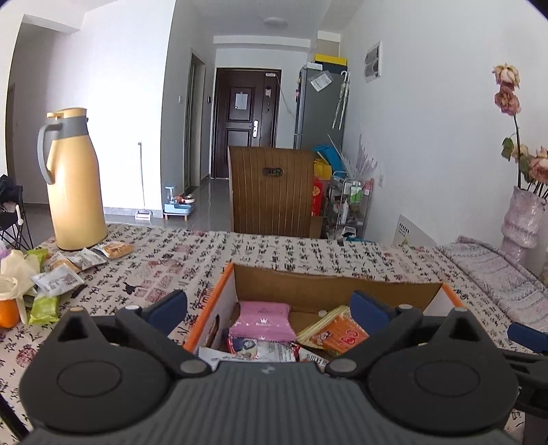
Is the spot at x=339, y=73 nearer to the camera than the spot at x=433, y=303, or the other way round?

The spot at x=433, y=303

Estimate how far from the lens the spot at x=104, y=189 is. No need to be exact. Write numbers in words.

Eight feet

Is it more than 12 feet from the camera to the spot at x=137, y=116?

No

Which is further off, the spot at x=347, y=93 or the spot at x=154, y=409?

The spot at x=347, y=93

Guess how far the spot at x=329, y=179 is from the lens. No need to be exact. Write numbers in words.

Eight feet

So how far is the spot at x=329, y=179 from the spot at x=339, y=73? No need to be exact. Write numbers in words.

Four feet

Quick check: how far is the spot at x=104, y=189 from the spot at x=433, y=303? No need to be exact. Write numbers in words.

Ten feet

